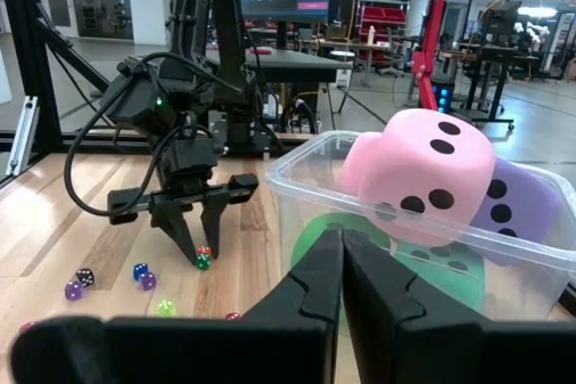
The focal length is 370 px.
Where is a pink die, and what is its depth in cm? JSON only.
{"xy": [420, 166], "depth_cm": 24.9}
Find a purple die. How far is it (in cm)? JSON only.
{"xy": [518, 211], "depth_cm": 31.3}
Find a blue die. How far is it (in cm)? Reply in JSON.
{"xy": [141, 268], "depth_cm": 39.5}
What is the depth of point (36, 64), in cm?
63.9
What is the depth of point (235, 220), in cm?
53.1
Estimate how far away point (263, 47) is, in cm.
153.5
